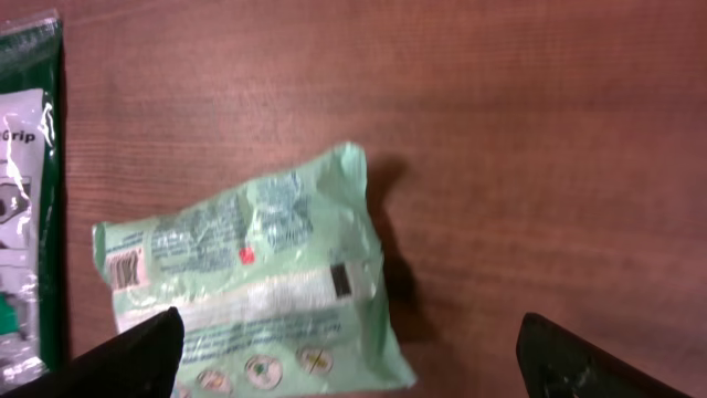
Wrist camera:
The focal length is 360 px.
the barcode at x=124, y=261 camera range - 14.0 cm
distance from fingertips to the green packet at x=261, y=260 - 4.0 cm
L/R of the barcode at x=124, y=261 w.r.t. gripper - left
